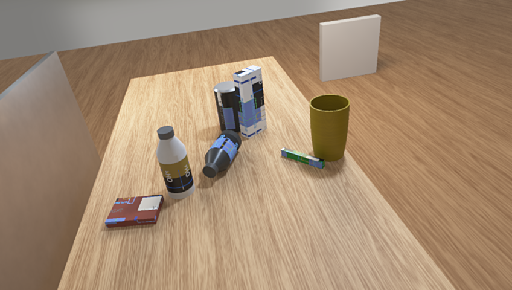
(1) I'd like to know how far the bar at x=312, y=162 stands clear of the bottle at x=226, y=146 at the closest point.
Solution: 10 centimetres
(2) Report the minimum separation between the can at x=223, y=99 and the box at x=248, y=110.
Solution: 1 centimetre
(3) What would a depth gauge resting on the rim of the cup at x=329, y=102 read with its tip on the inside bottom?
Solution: 12 centimetres
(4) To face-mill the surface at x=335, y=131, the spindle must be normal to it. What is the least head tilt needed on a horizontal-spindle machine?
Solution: 2°
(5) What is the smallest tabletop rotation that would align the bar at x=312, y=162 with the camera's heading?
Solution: 49°
